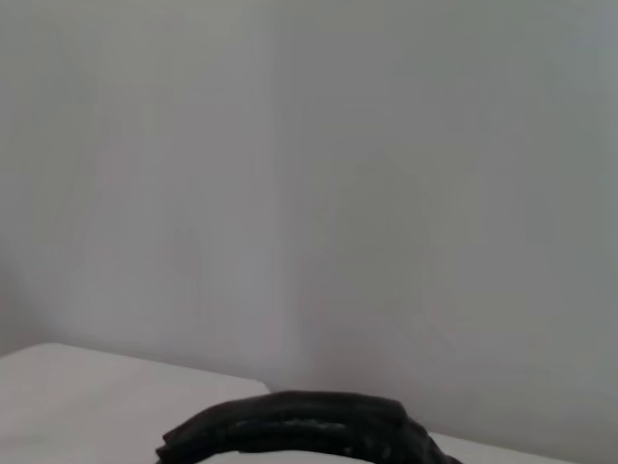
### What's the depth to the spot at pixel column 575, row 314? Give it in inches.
17.2 inches

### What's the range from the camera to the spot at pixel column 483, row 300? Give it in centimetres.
47.7 centimetres

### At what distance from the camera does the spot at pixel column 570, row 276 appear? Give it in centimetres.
43.4 centimetres

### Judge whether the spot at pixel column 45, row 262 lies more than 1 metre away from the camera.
No

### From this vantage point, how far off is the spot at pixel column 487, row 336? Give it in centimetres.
48.0 centimetres

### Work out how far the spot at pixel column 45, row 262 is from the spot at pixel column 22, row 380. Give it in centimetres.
15.4 centimetres

